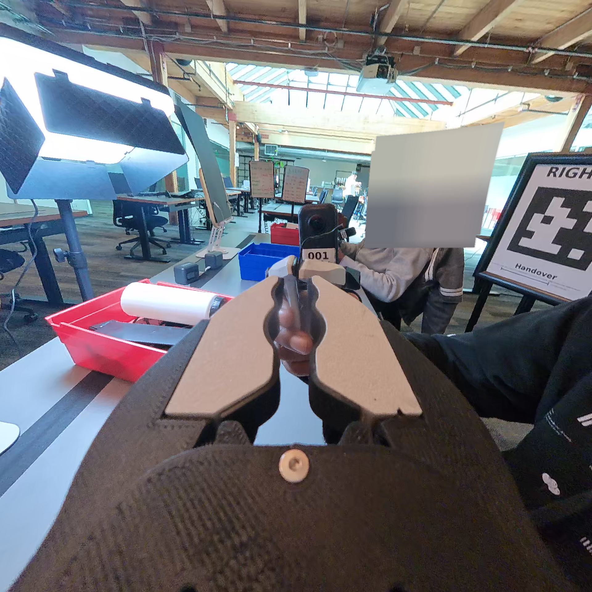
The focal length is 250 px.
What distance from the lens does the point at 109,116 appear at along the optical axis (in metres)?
0.339

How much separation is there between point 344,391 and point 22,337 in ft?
7.816

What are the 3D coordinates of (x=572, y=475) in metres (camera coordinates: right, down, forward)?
(0.285, 0.185, 0.256)

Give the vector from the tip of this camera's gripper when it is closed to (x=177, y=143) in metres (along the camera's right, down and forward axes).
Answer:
(-0.198, -0.247, 0.272)

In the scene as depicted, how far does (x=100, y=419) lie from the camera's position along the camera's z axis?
0.370 metres

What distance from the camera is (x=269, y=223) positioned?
3.175 meters

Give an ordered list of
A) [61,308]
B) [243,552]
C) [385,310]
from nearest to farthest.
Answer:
[243,552], [385,310], [61,308]

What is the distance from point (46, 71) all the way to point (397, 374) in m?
0.492

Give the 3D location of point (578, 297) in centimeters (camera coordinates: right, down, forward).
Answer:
(60.5, 0.4, 53.2)

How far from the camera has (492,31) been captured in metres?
3.639

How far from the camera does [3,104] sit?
31.3 centimetres

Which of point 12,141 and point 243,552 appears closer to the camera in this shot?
point 243,552

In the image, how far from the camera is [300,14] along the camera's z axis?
3.418 m

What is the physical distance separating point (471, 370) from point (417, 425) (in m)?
0.400

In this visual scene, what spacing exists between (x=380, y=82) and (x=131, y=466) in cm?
519.4

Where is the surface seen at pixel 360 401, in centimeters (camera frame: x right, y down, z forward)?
(1.7, 2.8, 6.6)

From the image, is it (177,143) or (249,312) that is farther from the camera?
(177,143)

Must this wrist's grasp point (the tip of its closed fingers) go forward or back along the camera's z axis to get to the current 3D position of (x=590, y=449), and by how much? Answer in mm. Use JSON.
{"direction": "forward", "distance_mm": 108}

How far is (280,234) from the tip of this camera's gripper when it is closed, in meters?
1.394

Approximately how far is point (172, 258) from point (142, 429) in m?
3.724

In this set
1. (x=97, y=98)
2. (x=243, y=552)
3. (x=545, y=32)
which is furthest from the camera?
(x=545, y=32)

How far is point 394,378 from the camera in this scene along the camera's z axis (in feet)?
0.239

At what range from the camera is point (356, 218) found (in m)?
4.004

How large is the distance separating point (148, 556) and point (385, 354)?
0.071m

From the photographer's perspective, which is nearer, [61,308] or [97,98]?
[97,98]

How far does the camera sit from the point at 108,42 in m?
4.157

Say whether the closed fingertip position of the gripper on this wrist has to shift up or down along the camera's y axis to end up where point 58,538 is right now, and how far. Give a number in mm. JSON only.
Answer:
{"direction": "down", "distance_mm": 52}
